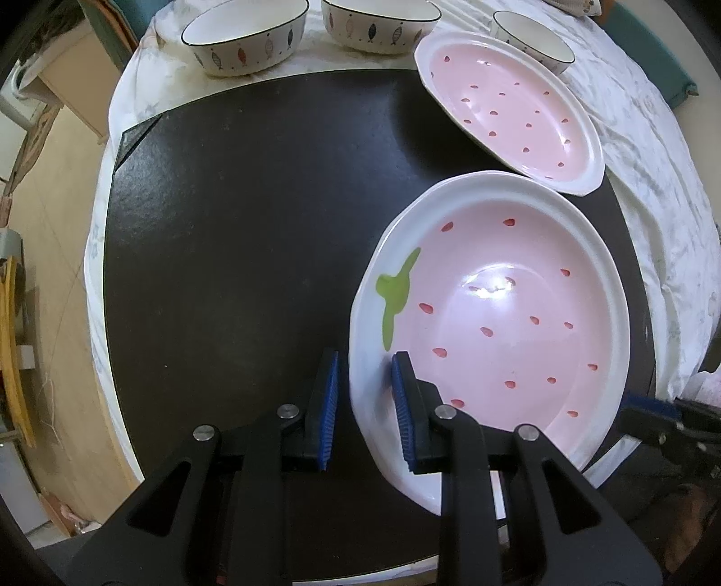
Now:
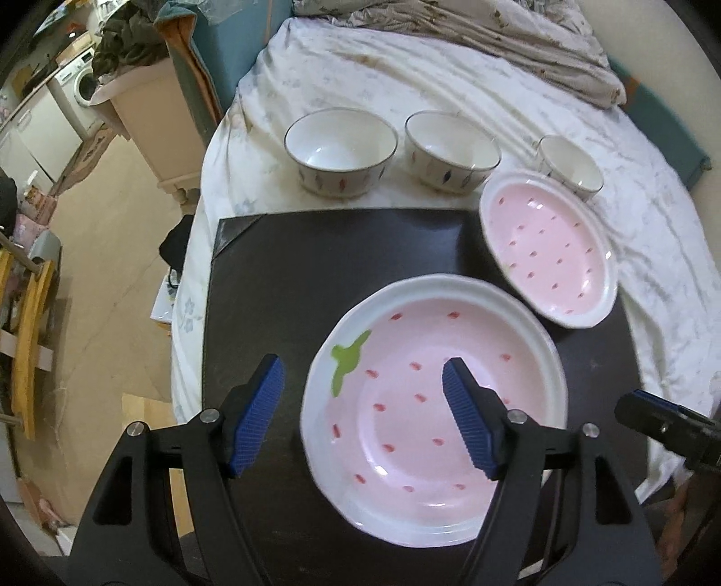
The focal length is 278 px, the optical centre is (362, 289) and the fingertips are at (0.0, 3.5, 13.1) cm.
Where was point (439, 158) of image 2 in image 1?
[359, 12]
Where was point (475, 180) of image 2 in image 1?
[408, 33]
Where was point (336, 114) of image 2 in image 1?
[240, 2]
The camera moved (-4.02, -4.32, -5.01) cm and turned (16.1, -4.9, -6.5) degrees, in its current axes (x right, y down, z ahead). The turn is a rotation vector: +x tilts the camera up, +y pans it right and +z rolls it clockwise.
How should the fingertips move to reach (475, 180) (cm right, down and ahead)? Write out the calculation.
In image 1: (408, 33)
Lens distortion: too large to triangulate
Depth ≈ 25.2 cm
Right of the camera ≈ 11.5 cm
Down from the camera ≈ -11.2 cm
From the fingertips = (right, down, depth) − fingertips = (11.5, -11.2, 25.2) − (0.0, 3.5, 13.1) = (11.5, -14.7, 12.1) cm
Would the fingertips close on that exact spot? no
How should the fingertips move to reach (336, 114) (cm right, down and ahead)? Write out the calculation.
In image 1: (240, 2)
Lens distortion: too large to triangulate
Depth ≈ 26.2 cm
Right of the camera ≈ -2.9 cm
Down from the camera ≈ -19.3 cm
From the fingertips = (right, down, depth) − fingertips = (-2.9, -19.3, 26.2) − (0.0, 3.5, 13.1) = (-2.9, -22.8, 13.1) cm
Would the fingertips close on that exact spot? no
